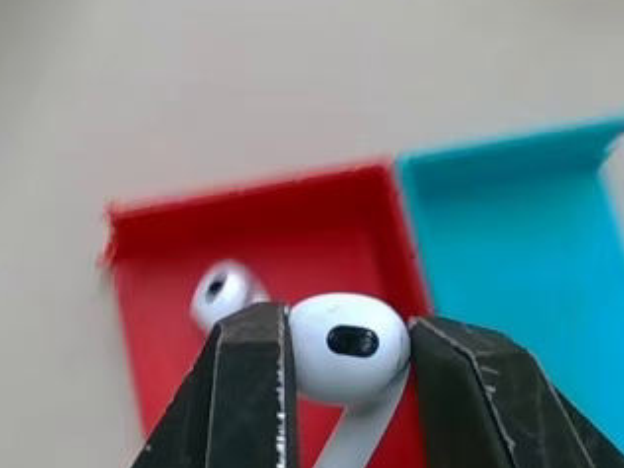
| the surface at <470, 180> to the surface at <74, 38> straight line | 122 mm. |
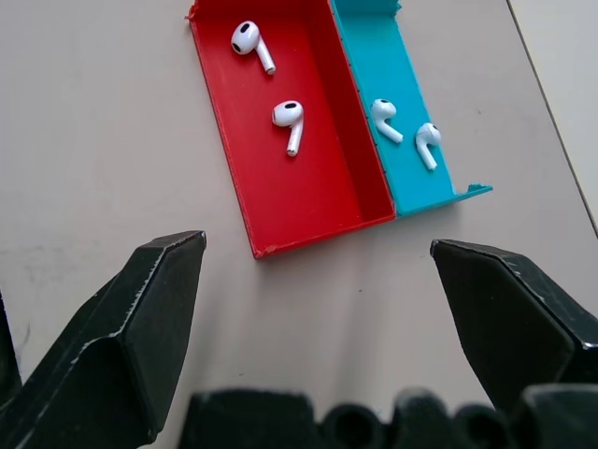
| the surface at <142, 179> to the surface at <408, 180> straight line | 160 mm. |
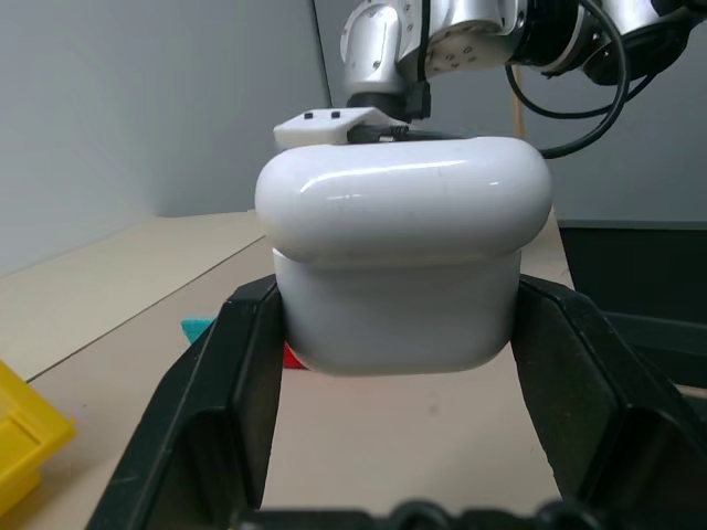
| the surface at <289, 182> to the surface at <634, 384> straight line | 59 mm. |
